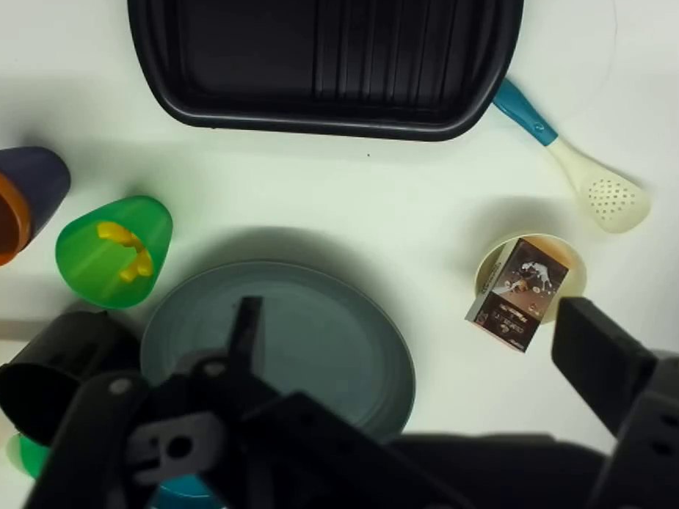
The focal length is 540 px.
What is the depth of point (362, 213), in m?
0.442
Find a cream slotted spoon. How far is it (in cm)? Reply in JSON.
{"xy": [614, 201], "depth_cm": 40.7}
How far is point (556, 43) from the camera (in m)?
0.366
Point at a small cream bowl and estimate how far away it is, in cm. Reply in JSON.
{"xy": [574, 282], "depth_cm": 41.7}
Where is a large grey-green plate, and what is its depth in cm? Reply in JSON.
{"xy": [330, 325], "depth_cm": 48.8}
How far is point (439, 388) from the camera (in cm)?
51.7
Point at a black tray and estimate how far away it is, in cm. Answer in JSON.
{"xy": [338, 127], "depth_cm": 38.8}
